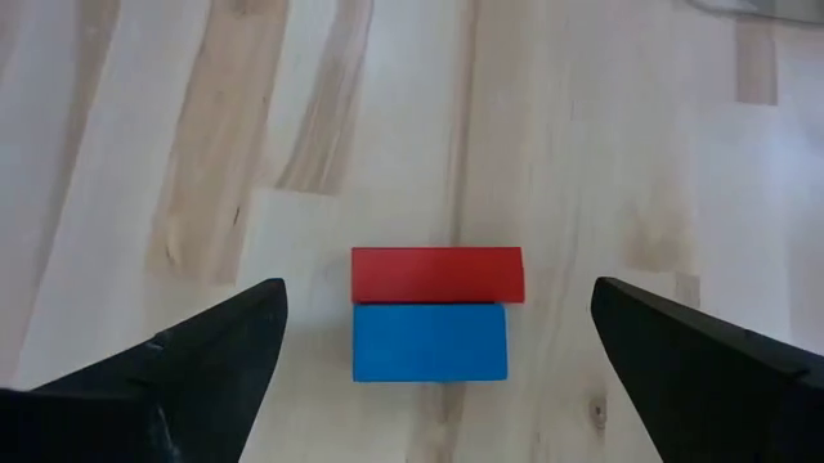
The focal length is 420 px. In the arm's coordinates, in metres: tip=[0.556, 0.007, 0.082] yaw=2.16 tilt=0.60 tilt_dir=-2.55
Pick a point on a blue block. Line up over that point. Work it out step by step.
Blue block: pixel (429, 341)
Where the gripper would land: (436, 309)
Offset right in the image ≈ -0.003 m
Offset up in the image ≈ -0.012 m
Image right, in the arm's axes = (cos(yaw), sin(yaw)) = (cos(2.16), sin(2.16)) = (-0.556, 0.831)
Image up, in the arm's axes = (-sin(yaw), cos(yaw)) = (-0.831, -0.556)
Move = offset right × image right + offset up × image up = -0.003 × (-0.556, 0.831) + (-0.012) × (-0.831, -0.556) = (0.012, 0.004) m
New position = tip + move = (0.556, 0.007) + (0.012, 0.004) = (0.568, 0.011) m
Distance to move = √(0.012² + 0.004²) = 0.013 m
Lined up to begin with (within 0.02 m)? 0.013 < 0.02, so yes
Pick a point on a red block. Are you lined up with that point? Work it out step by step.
Red block: pixel (438, 273)
Where the gripper would land: (436, 309)
Offset right in the image ≈ 0.001 m
Offset up in the image ≈ 0.016 m
Image right, in the arm's axes = (cos(yaw), sin(yaw)) = (cos(2.16), sin(2.16)) = (-0.556, 0.831)
Image up, in the arm's axes = (-sin(yaw), cos(yaw)) = (-0.831, -0.556)
Move = offset right × image right + offset up × image up = 0.001 × (-0.556, 0.831) + 0.016 × (-0.831, -0.556) = (-0.014, -0.008) m
New position = tip + move = (0.556, 0.007) + (-0.014, -0.008) = (0.542, -0.001) m
Distance to move = √((-0.014)² + (-0.008)²) = 0.016 m
Lined up (within 0.02 m)? 0.016 < 0.02, so yes
